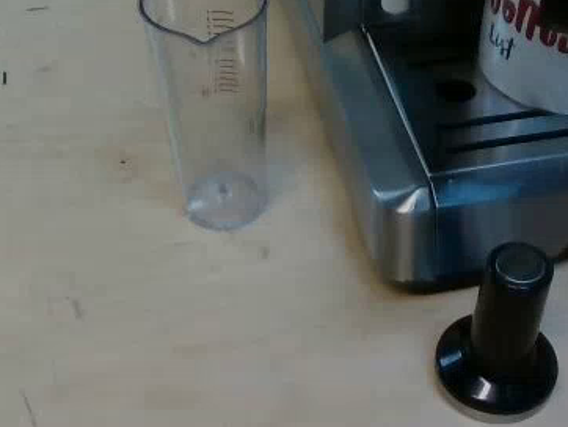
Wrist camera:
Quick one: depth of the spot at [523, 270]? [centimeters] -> Around 34.2 cm
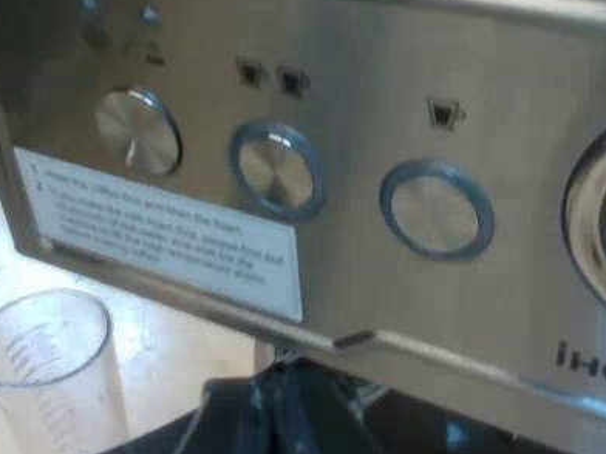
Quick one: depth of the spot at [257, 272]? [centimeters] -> Around 19.0 cm
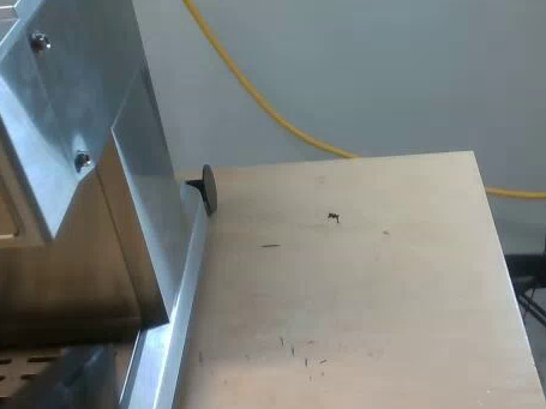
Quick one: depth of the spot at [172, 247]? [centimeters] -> Around 60.7 cm
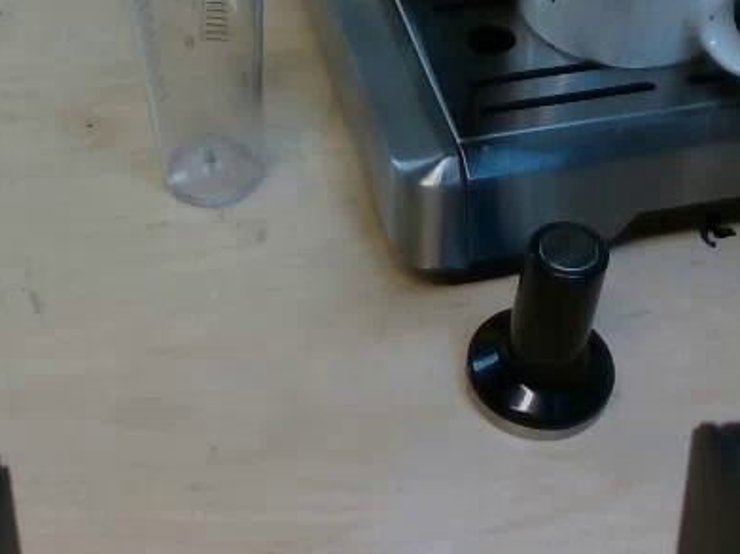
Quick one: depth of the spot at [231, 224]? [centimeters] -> Around 44.6 cm
